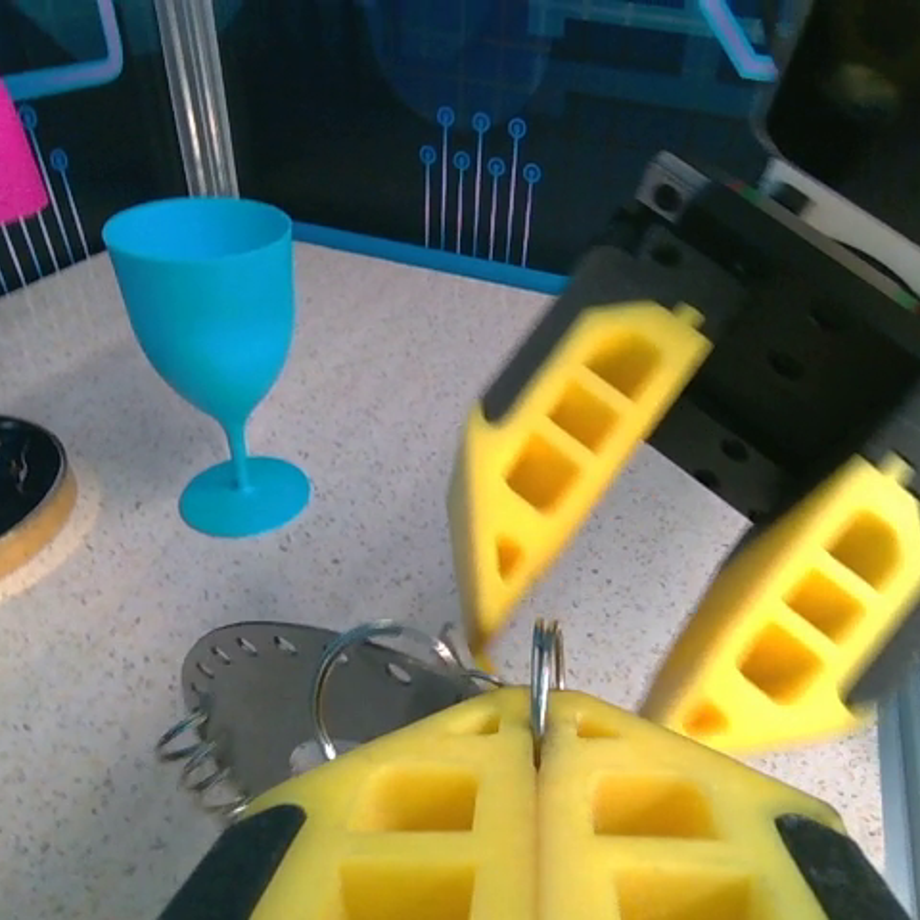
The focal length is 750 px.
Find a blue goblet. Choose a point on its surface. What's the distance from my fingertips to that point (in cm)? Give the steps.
Where the fingertips would meet: pixel (539, 733), depth ≈ 9.3 cm
Blue goblet: pixel (204, 263), depth ≈ 31.8 cm
Ahead = object depth - fingertip depth = 31.8 - 9.3 = 22.5 cm
Right of the fingertips ≈ -14.0 cm
Down from the fingertips ≈ -11.8 cm
Distance = √(ahead² + right² + down²) = √(22.5² + (-14.0)² + (-11.8)²) = 29.0 cm
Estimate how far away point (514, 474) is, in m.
0.126
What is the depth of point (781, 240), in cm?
13.3
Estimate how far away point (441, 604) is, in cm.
39.3
